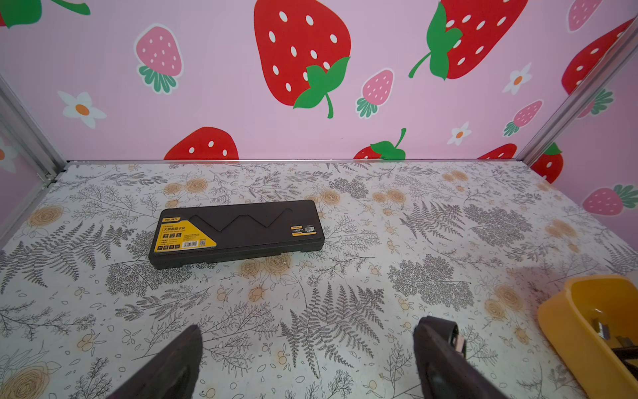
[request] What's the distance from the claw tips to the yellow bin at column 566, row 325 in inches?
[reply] roughly 15.3 inches
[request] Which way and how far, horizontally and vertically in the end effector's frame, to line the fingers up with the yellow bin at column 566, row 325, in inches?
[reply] 13.0 inches right; 6.4 inches down
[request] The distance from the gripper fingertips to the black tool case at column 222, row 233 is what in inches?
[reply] roughly 10.8 inches
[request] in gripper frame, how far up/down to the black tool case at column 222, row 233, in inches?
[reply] 3.7 inches down
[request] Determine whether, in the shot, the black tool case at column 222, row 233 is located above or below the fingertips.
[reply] above
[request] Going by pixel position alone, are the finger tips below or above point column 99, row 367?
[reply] above
